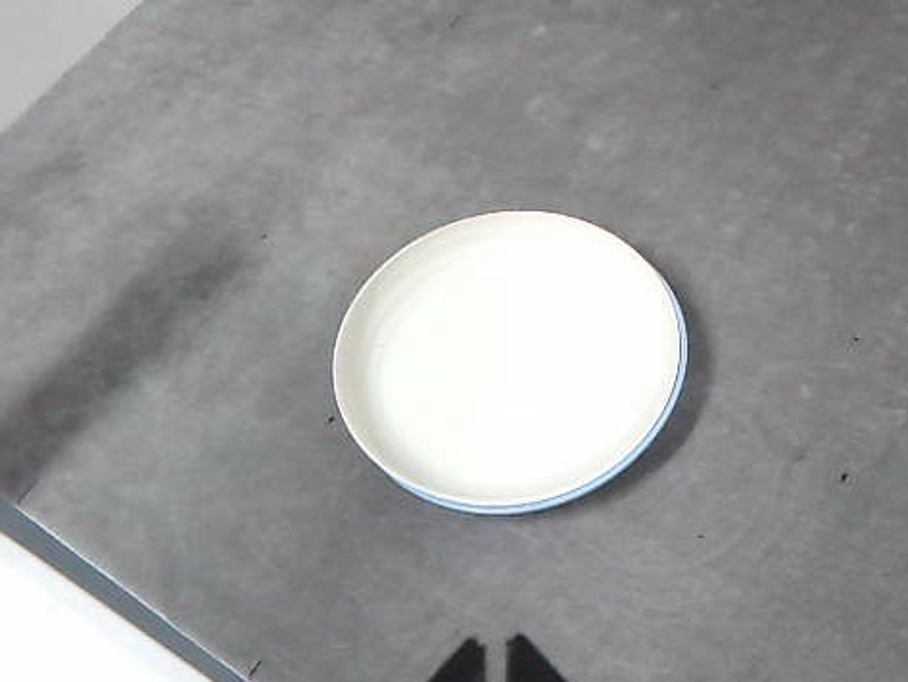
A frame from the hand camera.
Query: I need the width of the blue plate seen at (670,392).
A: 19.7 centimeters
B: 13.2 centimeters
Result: A
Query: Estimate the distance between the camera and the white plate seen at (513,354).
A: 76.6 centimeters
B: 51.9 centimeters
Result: B
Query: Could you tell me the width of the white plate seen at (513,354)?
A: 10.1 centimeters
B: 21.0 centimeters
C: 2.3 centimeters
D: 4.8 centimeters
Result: B
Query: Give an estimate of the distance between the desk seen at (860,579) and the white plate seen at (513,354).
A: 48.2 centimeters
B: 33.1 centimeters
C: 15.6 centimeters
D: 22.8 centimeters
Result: D
